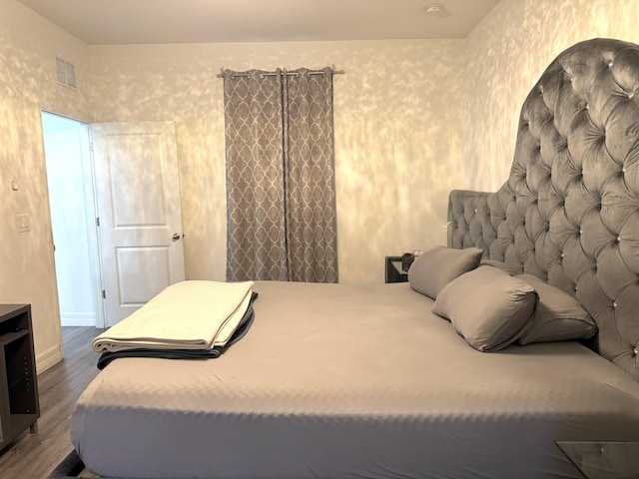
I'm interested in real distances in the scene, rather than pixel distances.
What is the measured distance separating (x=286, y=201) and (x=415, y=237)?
1.32m

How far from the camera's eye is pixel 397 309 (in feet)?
7.87

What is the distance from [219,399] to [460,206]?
2.78 m

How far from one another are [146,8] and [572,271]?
334 cm

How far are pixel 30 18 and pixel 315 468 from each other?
12.3ft

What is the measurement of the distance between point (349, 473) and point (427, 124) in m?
3.58

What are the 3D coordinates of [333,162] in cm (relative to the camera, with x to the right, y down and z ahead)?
(14, -74, 434)

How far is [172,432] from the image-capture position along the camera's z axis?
145 centimetres

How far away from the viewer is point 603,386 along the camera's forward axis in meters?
1.48

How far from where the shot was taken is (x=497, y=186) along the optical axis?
11.2 ft

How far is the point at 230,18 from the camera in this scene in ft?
11.9

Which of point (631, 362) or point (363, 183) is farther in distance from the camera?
point (363, 183)

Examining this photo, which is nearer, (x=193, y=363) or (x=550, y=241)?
(x=193, y=363)

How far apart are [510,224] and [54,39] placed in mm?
3780

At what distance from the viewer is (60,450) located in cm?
233

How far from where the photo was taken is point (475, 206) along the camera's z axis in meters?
3.33

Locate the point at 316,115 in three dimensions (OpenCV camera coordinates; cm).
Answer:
(-3, -117, 427)

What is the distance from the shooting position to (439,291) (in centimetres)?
250

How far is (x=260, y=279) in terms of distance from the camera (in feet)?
14.4

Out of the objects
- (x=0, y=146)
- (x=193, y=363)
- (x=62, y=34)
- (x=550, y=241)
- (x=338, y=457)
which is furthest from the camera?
(x=62, y=34)

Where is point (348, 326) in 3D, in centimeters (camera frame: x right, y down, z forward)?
(14, 41, 211)

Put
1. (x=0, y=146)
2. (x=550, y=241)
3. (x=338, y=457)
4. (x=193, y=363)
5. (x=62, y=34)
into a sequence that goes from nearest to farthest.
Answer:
(x=338, y=457) → (x=193, y=363) → (x=550, y=241) → (x=0, y=146) → (x=62, y=34)

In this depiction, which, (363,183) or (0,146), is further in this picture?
(363,183)
